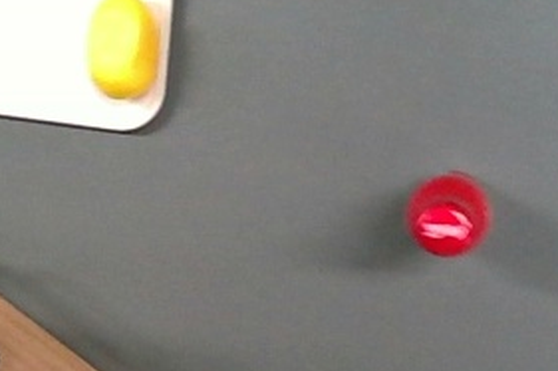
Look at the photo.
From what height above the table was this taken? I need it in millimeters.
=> about 606 mm
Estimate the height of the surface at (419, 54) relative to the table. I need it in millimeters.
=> about 0 mm
